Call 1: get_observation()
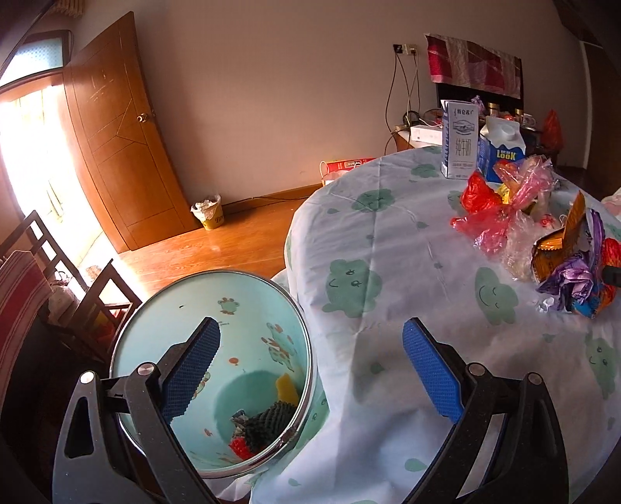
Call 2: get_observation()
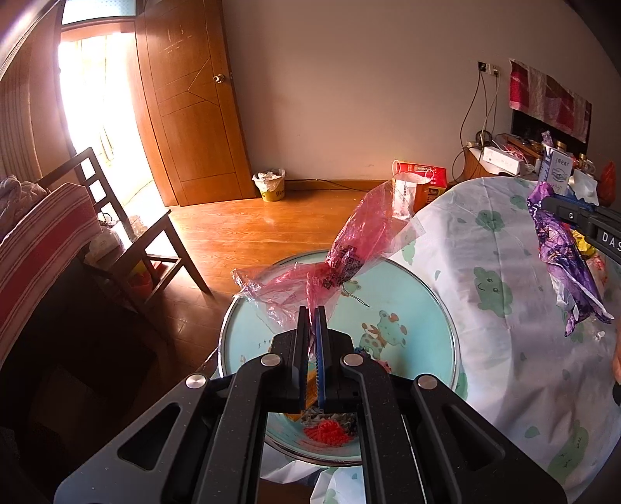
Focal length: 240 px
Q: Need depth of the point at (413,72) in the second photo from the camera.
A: 42.5 inches
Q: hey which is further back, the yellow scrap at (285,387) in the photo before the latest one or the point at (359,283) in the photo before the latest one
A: The yellow scrap at (285,387) in the photo before the latest one
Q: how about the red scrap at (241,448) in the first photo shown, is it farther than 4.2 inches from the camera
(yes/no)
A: Yes
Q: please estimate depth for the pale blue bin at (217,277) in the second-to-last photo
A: 10.6 inches
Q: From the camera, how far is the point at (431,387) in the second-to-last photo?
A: 2.9 inches
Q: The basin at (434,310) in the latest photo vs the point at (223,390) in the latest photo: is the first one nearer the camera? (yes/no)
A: No
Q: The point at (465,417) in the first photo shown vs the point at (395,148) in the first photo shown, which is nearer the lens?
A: The point at (465,417) in the first photo shown
